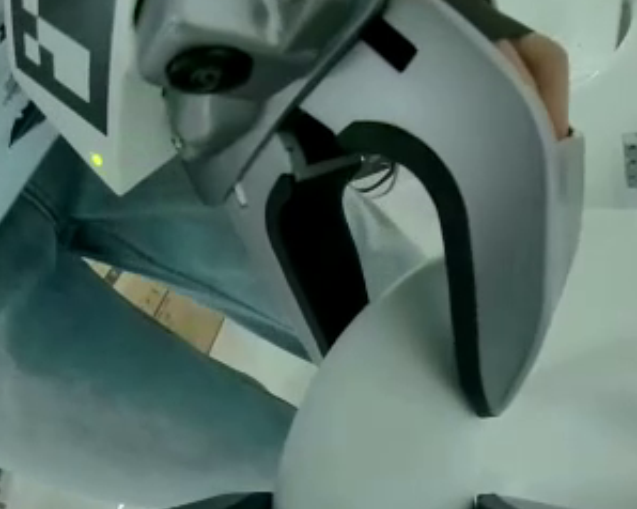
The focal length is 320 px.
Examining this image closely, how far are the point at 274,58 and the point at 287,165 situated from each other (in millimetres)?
35

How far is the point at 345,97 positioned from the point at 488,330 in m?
0.081

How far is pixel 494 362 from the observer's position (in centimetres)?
8.9

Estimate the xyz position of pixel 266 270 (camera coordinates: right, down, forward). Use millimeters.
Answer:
(-21, 6, 135)

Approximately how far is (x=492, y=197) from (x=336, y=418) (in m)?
0.065

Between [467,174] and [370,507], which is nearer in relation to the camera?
[370,507]

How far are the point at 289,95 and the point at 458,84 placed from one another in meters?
0.053

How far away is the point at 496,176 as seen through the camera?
0.238 ft

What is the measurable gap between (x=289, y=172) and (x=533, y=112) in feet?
0.253

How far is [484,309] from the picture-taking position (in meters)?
0.087

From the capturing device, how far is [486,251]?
0.268 ft

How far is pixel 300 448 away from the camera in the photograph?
0.194 ft

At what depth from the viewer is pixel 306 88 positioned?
99mm

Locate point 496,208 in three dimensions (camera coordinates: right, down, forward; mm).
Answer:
(44, -13, 76)

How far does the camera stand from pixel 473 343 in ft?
0.300

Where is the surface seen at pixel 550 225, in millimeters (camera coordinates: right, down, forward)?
(56, -10, 68)

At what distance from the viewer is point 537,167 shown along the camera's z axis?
0.215ft

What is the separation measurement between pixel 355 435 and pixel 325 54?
9.8 cm

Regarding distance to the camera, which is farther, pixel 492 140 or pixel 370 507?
pixel 492 140

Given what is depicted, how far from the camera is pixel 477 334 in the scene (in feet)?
0.296
